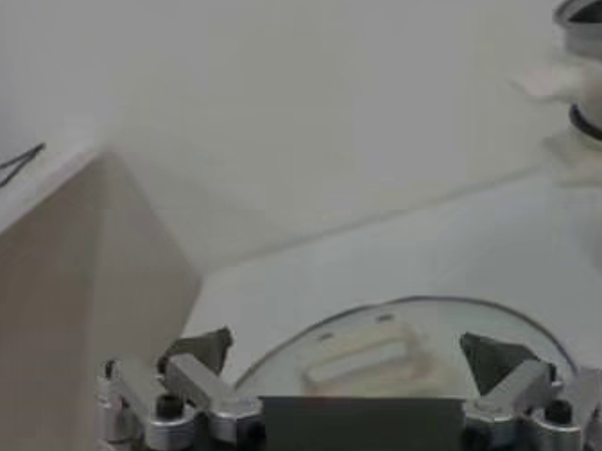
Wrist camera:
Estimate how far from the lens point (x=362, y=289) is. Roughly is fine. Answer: 23 in
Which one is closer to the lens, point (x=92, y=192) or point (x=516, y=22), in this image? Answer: point (x=516, y=22)
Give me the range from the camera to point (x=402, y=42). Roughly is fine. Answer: 25 in
